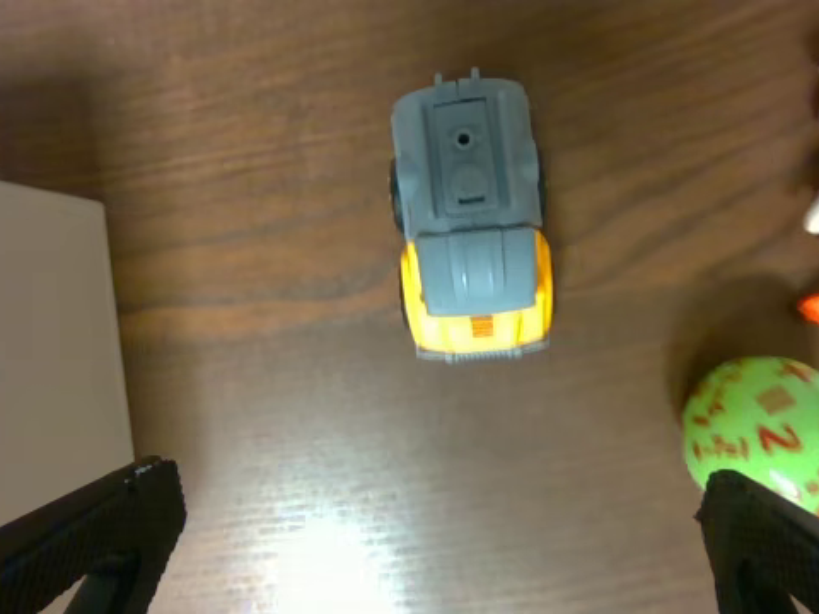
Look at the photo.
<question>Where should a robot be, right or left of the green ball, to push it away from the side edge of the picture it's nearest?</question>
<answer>Right</answer>
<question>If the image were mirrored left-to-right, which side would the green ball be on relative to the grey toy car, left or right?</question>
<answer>Left</answer>
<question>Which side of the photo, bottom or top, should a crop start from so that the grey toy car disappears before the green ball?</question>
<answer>Top</answer>
